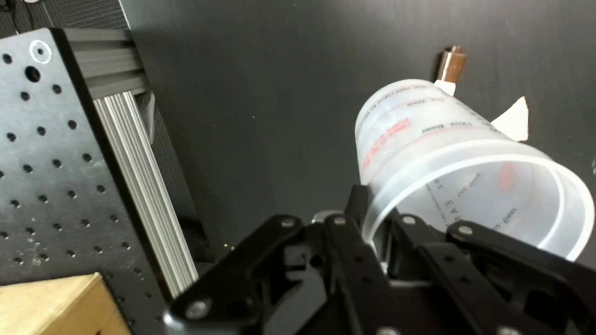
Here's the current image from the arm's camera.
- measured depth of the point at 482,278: 9.0 cm
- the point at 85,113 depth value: 23.8 cm
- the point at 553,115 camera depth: 29.7 cm
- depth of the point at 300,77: 30.1 cm
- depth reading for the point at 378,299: 7.9 cm
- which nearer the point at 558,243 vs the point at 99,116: the point at 558,243
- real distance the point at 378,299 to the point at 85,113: 24.1 cm
